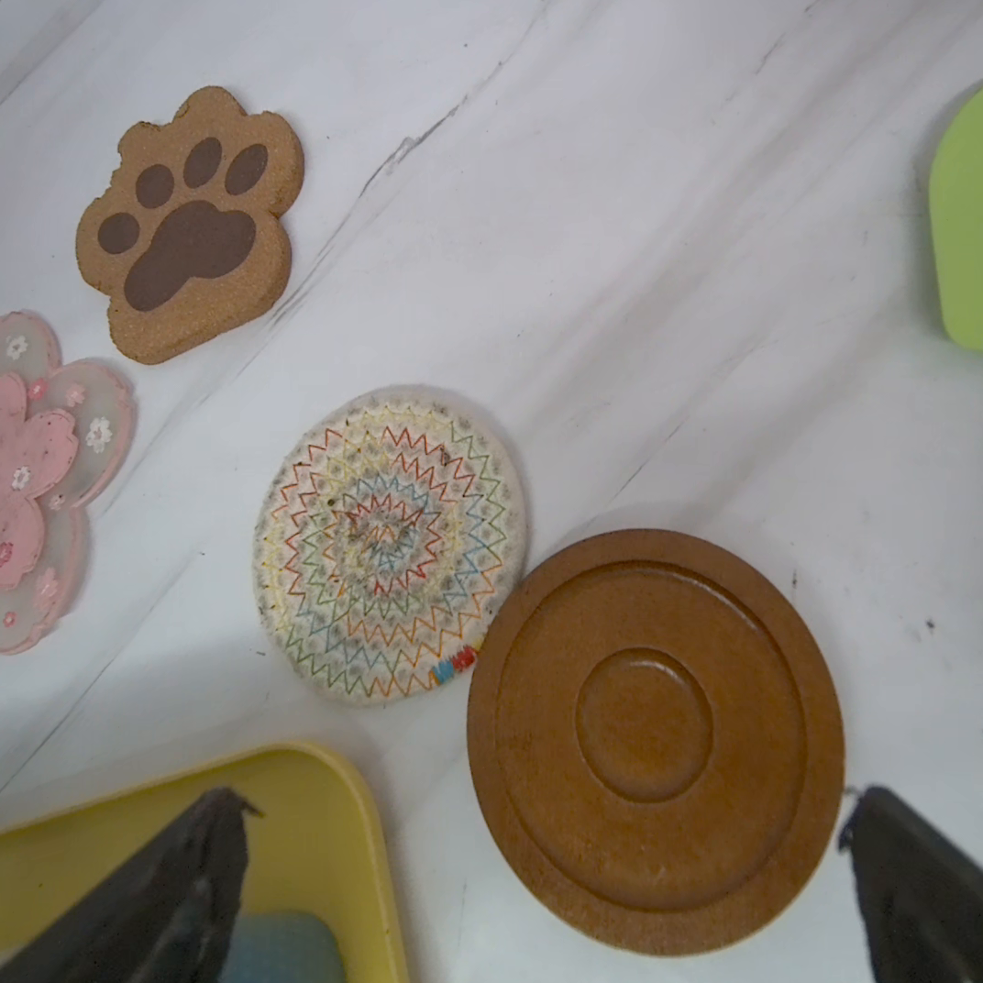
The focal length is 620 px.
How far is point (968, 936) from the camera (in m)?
0.070
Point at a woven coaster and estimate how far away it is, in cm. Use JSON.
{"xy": [388, 543], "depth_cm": 21.9}
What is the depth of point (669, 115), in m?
0.235
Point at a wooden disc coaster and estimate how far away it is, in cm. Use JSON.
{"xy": [654, 737], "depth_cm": 18.6}
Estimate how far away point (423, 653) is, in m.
0.209
